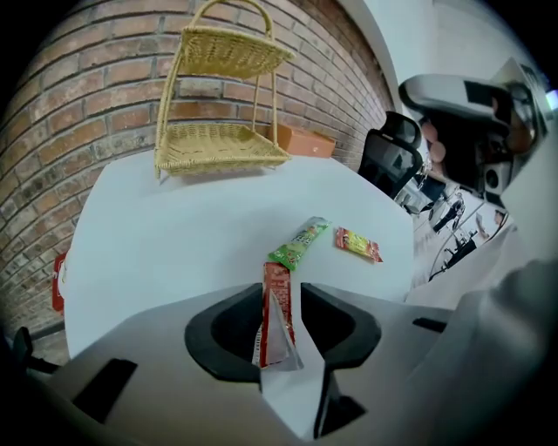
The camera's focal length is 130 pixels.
Now find how far the red-and-yellow packet at (357, 245) is from the green packet at (300, 243). Measure in mm. Roughly is fine. Format: JSON
=> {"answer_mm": 110}
Now find how far the surface at (270, 284) is from the surface at (254, 231). Measure in mm. Roughly is fine. Format: JSON
=> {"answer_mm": 69}
Now find how far the surface at (395, 258) is from the surface at (266, 284). Measure in mm. Roughly is fine. Format: JSON
=> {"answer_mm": 242}
Now find how far the surface at (256, 159) is from the surface at (198, 125). Measure in mm. Roughly is fine. Format: JSON
=> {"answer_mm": 256}
How much farther off is the red-and-yellow packet at (357, 245) than the surface at (266, 284)? Measure in mm. Roughly is fine. Format: JSON
=> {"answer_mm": 72}
depth of the green packet at (300, 243)
Measure in mm. Roughly is fine. Format: JSON
=> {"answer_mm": 145}
Which object has the greater depth, the surface at (198, 125) or the surface at (254, 231)? Format: JSON
=> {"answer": "surface at (198, 125)"}
